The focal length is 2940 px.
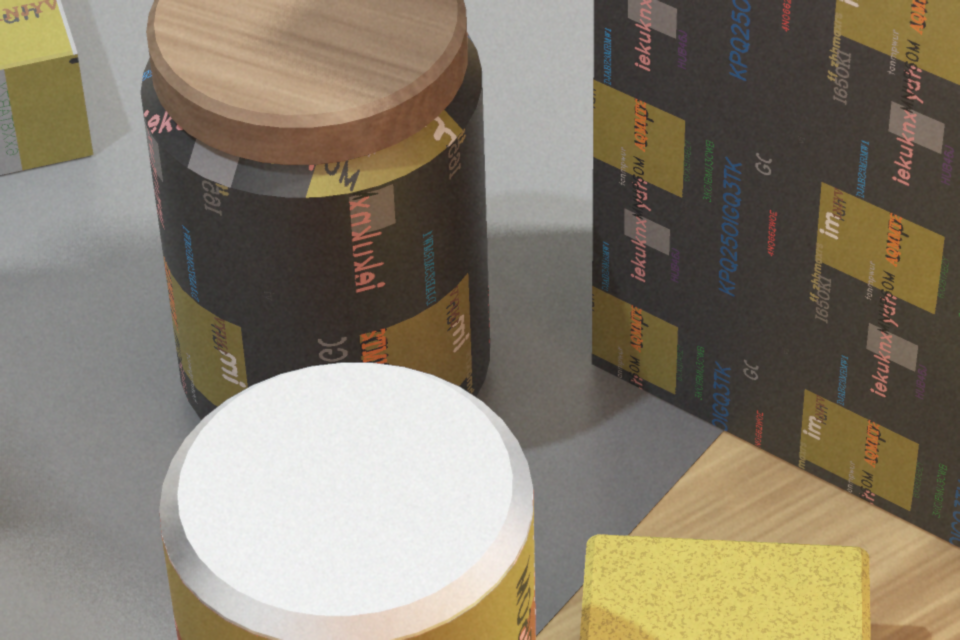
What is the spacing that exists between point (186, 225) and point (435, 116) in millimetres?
65

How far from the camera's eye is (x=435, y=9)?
26.35 inches

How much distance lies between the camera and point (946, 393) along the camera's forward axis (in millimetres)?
674

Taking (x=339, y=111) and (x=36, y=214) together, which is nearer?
(x=339, y=111)

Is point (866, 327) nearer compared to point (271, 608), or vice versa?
point (271, 608)

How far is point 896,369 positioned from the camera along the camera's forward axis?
2.228 ft

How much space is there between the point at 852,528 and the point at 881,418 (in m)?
0.033

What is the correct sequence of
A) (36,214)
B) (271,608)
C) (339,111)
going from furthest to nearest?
(36,214), (339,111), (271,608)

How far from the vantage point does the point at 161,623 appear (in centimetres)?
69.5

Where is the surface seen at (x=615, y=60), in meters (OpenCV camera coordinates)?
(0.031, -0.059, 0.673)

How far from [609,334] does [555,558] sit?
0.064 meters

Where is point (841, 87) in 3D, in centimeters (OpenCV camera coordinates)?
(7.8, -5.0, 63.3)

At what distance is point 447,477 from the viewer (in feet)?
1.899

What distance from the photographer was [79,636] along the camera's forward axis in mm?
693

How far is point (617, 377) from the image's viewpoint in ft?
2.454

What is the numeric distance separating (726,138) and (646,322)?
0.074m

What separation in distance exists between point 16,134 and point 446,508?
269 millimetres

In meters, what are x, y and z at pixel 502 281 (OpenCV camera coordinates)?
(0.006, -0.010, 0.773)

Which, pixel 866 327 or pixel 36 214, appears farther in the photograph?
pixel 36 214

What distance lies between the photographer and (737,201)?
2.221 ft

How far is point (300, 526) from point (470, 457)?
3.7 centimetres

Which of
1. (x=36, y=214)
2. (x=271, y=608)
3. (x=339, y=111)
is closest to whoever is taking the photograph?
(x=271, y=608)

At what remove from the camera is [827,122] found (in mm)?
643
